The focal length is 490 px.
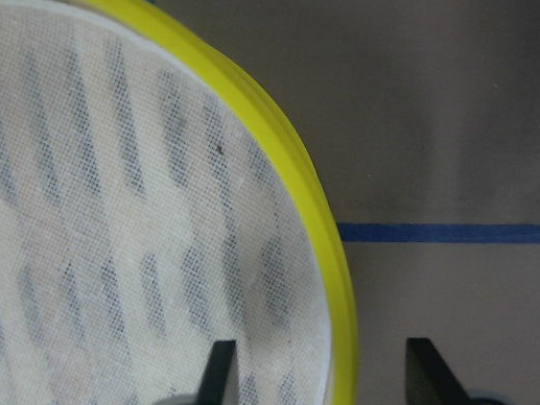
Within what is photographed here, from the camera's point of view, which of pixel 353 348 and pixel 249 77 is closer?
pixel 353 348

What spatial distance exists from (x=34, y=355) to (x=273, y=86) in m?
0.156

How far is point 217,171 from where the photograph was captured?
0.565ft

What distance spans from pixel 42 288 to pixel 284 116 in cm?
13.1

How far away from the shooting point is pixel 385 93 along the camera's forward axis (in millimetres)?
238

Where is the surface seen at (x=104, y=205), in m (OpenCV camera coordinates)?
(-0.061, 0.001, 0.181)

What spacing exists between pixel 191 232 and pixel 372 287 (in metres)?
0.119

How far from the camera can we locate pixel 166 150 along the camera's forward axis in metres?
0.174

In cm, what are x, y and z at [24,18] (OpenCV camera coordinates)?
(-8.2, -6.2, 16.3)

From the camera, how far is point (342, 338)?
0.155 meters

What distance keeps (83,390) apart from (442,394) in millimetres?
138

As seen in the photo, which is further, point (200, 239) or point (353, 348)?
point (200, 239)

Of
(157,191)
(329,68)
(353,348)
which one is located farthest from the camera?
(329,68)

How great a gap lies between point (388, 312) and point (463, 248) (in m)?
0.052

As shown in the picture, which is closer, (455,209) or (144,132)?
(144,132)

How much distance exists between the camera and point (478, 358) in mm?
264

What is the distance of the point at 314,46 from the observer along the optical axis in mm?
234

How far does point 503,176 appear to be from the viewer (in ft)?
0.800

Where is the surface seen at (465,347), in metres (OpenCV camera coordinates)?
(0.106, 0.078, 0.263)

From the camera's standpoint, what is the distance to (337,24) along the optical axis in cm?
23.2

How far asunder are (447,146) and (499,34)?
0.193 ft

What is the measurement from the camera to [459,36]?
0.758 feet

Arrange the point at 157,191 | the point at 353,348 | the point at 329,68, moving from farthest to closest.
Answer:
the point at 329,68
the point at 157,191
the point at 353,348
